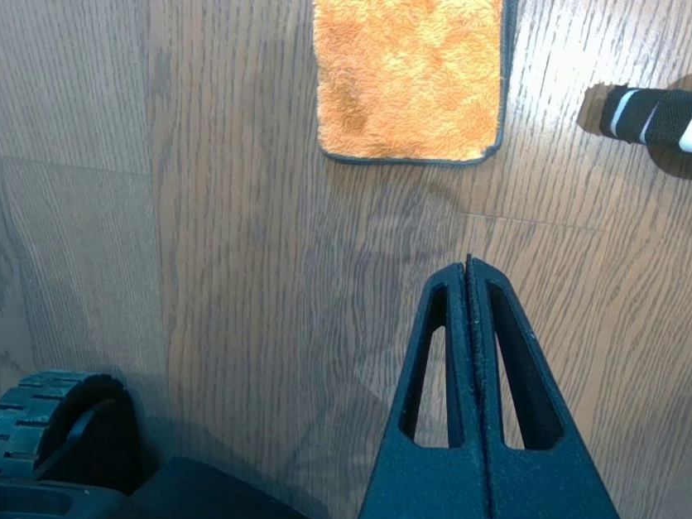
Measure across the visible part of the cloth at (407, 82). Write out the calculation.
Actual span ≈ 13.4 cm
Edge pixels: (318, 82), (506, 82)
Span in pixels = 506 - 318 = 188 px
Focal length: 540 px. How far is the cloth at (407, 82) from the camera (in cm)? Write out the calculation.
Distance from the camera = focal length · actual span / span in pixels = 540 · 13.4 / 188 = 38.5 cm
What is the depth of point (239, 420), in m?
0.508
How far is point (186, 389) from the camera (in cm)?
49.9
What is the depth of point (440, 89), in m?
0.377
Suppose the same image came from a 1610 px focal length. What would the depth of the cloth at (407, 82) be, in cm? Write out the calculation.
Distance from the camera = focal length · actual span / span in pixels = 1610 · 13.4 / 188 = 114.8 cm
